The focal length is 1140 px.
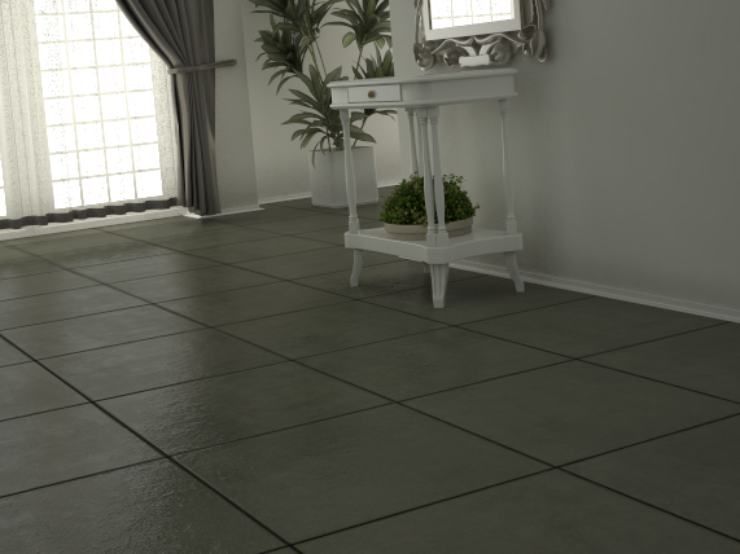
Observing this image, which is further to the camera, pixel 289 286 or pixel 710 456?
pixel 289 286

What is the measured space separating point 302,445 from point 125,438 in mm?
463

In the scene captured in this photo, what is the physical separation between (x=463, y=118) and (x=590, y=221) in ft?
2.63

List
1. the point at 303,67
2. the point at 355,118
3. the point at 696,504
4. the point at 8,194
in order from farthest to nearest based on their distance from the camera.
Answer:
the point at 303,67 > the point at 355,118 > the point at 8,194 > the point at 696,504

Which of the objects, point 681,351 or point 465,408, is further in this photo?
point 681,351

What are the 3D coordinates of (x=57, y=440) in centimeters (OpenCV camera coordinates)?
(-77, 40, 281)

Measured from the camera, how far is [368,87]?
13.6ft

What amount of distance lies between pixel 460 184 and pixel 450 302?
0.74 m

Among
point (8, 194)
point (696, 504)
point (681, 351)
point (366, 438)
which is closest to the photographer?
point (696, 504)

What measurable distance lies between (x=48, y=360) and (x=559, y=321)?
1629 millimetres

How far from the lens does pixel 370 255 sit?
17.1 ft

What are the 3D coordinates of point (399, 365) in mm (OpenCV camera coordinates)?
(83, 249, 3285)

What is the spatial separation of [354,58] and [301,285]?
3649mm

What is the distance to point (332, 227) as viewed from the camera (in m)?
6.25

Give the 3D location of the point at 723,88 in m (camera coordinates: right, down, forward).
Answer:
(1.05, -0.56, 3.42)

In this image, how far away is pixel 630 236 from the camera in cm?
387

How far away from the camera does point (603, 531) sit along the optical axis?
2.09m

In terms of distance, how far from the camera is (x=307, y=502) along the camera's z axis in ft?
7.57

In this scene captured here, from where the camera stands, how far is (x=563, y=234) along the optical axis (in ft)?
13.7

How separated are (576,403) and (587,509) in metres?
0.66

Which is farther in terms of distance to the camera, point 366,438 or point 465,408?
point 465,408

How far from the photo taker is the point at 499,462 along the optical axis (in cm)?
246

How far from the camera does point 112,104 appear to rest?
666 cm
